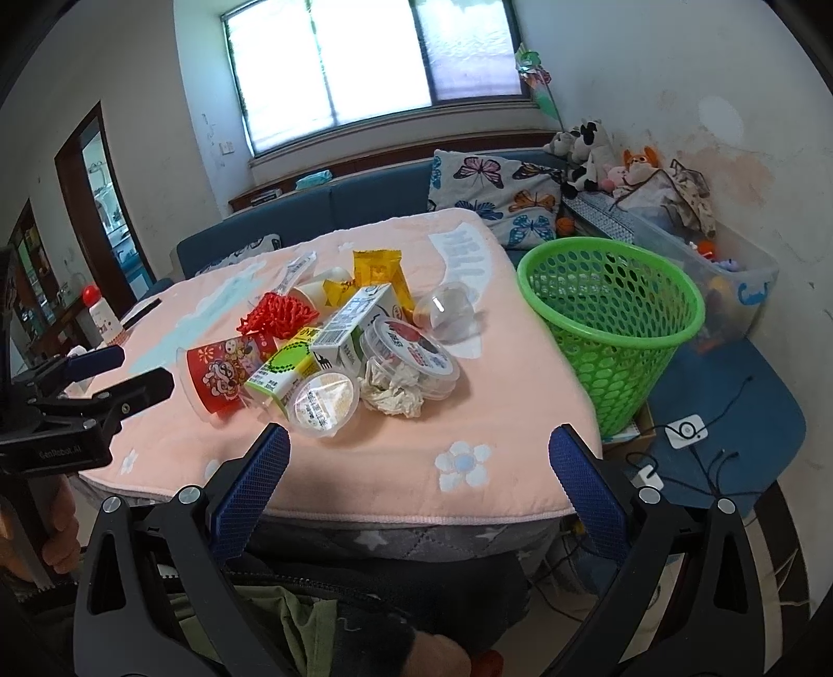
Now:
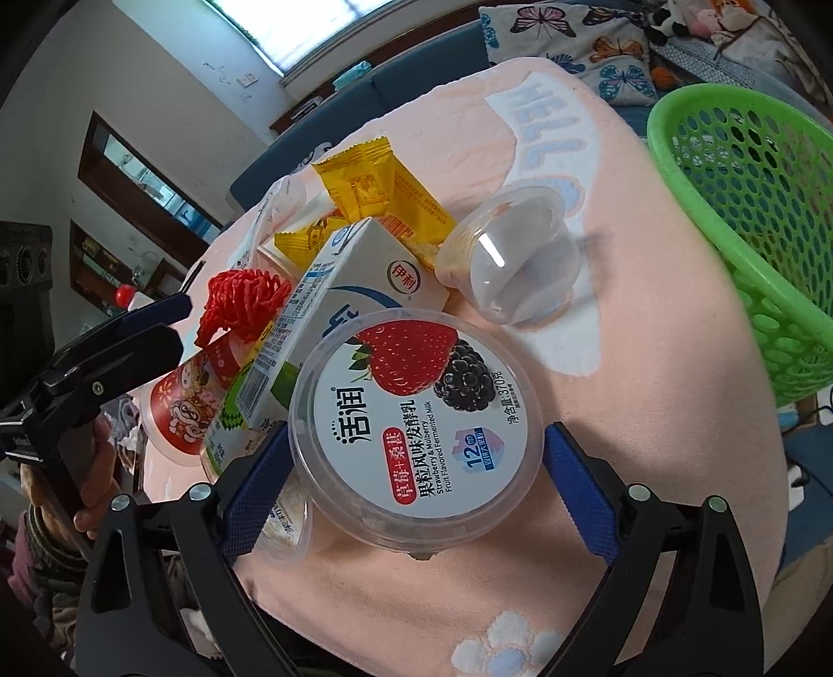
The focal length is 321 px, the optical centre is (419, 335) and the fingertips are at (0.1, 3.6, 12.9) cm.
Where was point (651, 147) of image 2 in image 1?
[517, 275]
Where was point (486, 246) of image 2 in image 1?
[437, 304]
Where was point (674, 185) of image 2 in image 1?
[525, 293]
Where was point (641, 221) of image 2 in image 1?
[505, 307]
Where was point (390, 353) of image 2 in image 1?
[401, 330]
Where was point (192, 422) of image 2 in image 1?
[225, 378]
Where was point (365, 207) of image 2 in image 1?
[374, 281]
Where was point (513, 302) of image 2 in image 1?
[440, 334]
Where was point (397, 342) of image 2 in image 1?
[403, 328]
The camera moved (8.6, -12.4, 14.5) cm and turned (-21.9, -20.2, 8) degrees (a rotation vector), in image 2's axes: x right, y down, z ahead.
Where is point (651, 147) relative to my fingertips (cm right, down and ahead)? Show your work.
Match in image 1: (517, 275)
Lens distortion: too large to triangulate
Estimated depth ≈ 13.6 cm
Right of the camera ≈ 14.6 cm
Down from the camera ≈ -11.9 cm
From the fingertips = (right, down, depth) - fingertips = (14.6, -11.9, 13.6) - (0.1, 3.6, 12.9) = (14.5, -15.5, 0.7) cm
If I closed now, would that point be between the fingertips? no
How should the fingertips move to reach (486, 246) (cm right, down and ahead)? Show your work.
Match in image 1: (437, 304)
Lens distortion: small
Without the rotation = (437, 304) rotated by (21.9, 20.2, -8) degrees = (554, 146)
Parallax in y = 146 - 246 = -100 px
Pixels from centre = 146 - 335 = -189 px
Depth = (focal length · move down - pixels from centre · move ahead) / parallax = (321 · (-12.4) - (-189) · 14.5) / (-100) = (-3980.4 - (-2740.5)) / (-100) = -1239.9 / (-100) = 12.4 cm
Right of the camera ≈ 2.7 cm
Down from the camera ≈ -3.6 cm
From the fingertips = (right, down, depth) - fingertips = (2.7, -3.6, 12.4) - (0.1, 3.6, 12.9) = (2.6, -7.2, -0.5) cm
If I closed now, would that point be between the fingertips? no
